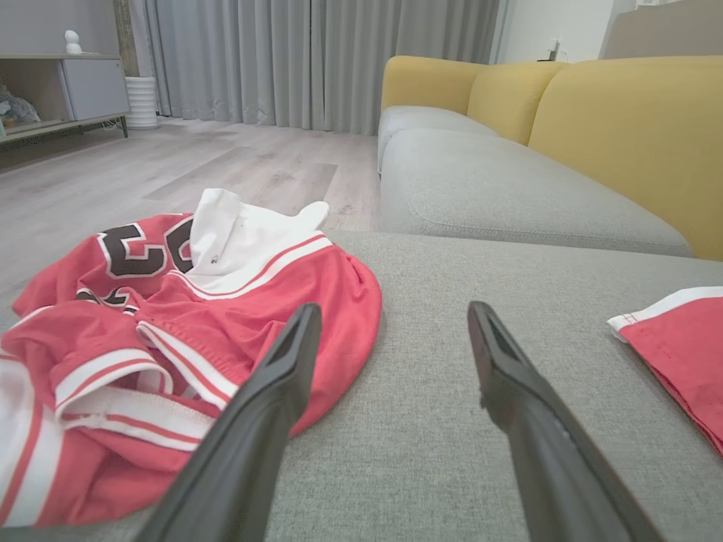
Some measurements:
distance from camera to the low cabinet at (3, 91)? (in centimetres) About 197.3 centimetres
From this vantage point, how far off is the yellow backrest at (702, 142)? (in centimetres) About 68.1 centimetres
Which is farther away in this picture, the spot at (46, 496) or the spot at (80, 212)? The spot at (80, 212)
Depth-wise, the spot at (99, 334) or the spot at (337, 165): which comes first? The spot at (99, 334)
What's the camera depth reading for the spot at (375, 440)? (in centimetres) About 19.0 centimetres
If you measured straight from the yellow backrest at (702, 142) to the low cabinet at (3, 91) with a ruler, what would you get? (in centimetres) About 291.7 centimetres
